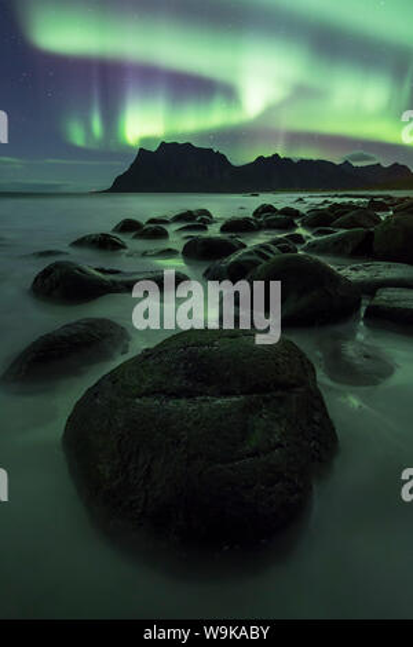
For the rock near 201,438, the width is 0.9 meters.
The rock near 201,438 appears at a camera distance of 1.7 meters.
